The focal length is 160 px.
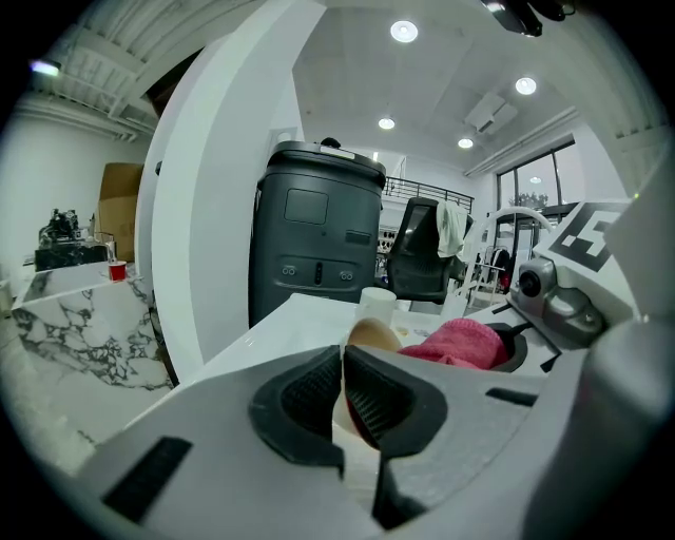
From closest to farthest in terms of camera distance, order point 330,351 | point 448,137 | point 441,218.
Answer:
point 330,351, point 441,218, point 448,137

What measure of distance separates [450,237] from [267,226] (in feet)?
2.917

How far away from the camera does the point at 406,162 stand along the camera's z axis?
5.175 meters

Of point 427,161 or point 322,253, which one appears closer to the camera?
point 322,253

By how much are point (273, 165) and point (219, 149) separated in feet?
0.953

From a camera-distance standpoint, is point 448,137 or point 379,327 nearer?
point 379,327

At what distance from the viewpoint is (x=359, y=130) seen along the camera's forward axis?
174.45 inches

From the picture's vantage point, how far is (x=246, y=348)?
0.741 feet

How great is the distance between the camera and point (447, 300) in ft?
1.193

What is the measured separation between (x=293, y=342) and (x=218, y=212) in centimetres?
38.0

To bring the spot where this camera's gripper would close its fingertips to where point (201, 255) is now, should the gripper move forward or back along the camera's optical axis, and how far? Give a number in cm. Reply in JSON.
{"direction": "forward", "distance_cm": 21.4}

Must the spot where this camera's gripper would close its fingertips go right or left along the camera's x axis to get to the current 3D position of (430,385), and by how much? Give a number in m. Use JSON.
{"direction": "right", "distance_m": 0.028}

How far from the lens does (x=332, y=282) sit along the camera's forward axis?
652 millimetres

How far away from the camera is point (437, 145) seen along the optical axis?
4.348 m

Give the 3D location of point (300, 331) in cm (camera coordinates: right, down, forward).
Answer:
(-8.7, 14.2, 33.7)

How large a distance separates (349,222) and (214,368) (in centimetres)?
60.9

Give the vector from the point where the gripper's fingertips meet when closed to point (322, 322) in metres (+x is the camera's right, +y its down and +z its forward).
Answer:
(-0.050, 0.081, 0.276)

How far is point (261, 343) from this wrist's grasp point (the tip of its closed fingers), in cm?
22.1

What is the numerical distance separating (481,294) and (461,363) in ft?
14.413

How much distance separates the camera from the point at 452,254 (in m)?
0.772

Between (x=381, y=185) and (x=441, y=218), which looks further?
(x=441, y=218)

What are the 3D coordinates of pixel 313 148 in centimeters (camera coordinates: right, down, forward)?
(-9.0, -43.5, 49.0)

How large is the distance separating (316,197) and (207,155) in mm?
389

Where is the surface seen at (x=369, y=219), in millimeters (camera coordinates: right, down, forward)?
(133, -211, 666)

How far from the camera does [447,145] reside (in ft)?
13.804

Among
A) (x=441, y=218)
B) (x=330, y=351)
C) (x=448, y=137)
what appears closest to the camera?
(x=330, y=351)

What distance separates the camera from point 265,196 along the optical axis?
1.884 feet
